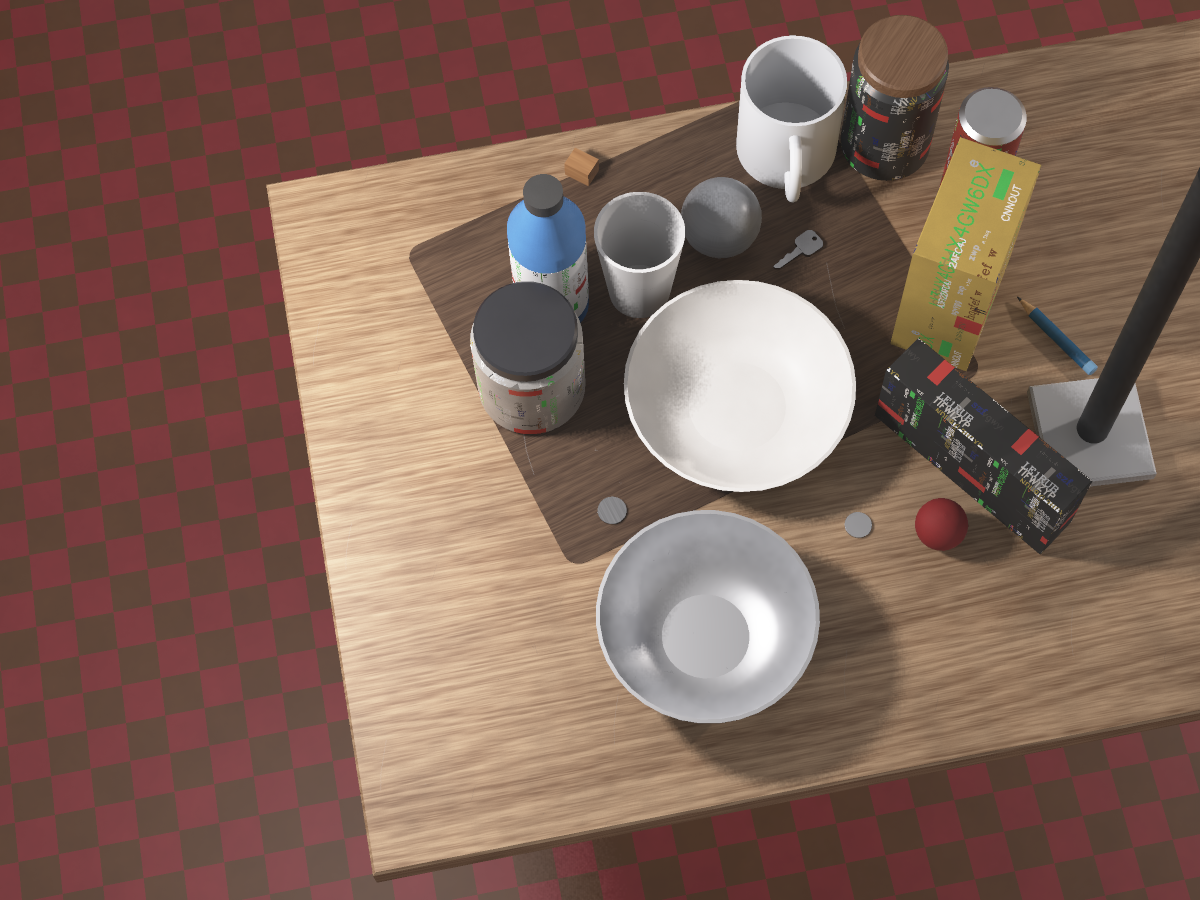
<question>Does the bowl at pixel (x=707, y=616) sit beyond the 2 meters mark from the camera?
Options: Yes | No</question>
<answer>No</answer>
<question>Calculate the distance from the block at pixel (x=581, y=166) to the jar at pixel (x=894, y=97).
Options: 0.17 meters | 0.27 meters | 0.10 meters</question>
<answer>0.27 meters</answer>
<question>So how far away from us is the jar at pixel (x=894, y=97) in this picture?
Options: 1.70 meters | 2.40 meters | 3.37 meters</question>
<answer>1.70 meters</answer>
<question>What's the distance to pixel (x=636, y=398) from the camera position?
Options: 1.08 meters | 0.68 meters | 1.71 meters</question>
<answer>1.71 meters</answer>
